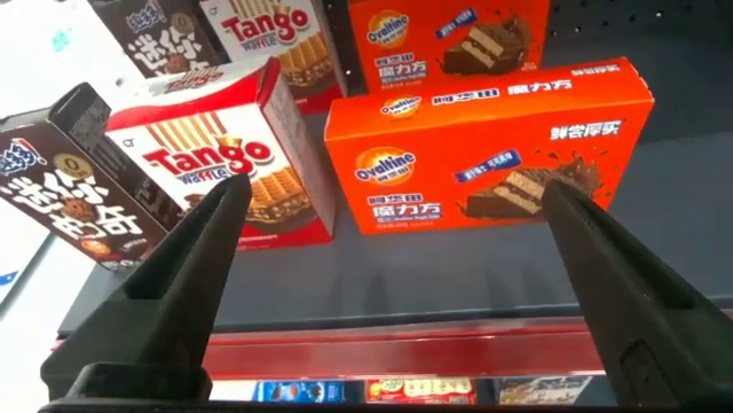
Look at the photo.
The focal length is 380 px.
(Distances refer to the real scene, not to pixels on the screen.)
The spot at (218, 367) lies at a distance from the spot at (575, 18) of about 46 cm.
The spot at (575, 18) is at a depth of 37 cm.
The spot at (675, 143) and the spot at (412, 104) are 22 cm apart.
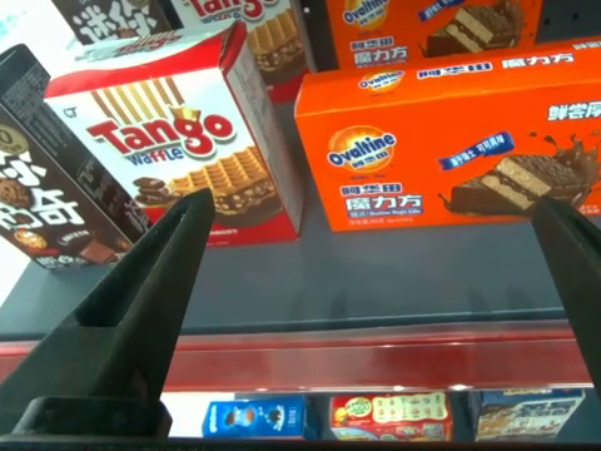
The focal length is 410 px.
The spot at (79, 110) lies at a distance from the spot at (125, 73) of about 3 cm.
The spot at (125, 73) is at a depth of 20 cm.
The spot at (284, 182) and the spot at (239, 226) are 4 cm apart.
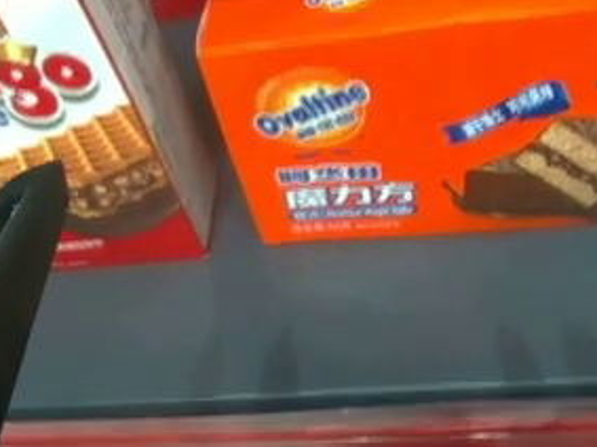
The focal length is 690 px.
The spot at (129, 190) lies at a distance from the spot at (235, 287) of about 6 cm.
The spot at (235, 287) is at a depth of 27 cm.
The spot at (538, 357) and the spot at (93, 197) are 17 cm apart.
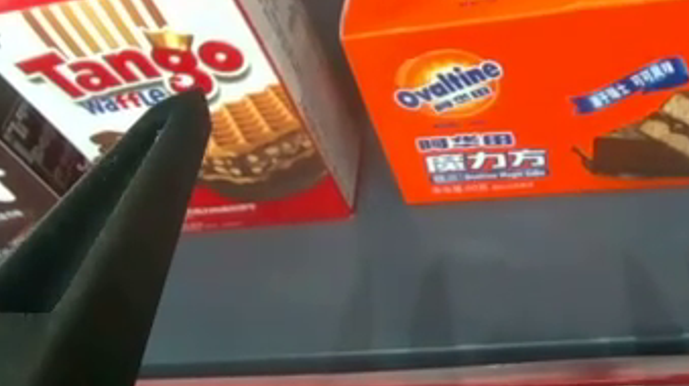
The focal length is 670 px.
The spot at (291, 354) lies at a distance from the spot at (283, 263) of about 4 cm.
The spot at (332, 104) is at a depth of 27 cm.
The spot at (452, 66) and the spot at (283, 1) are 6 cm apart.
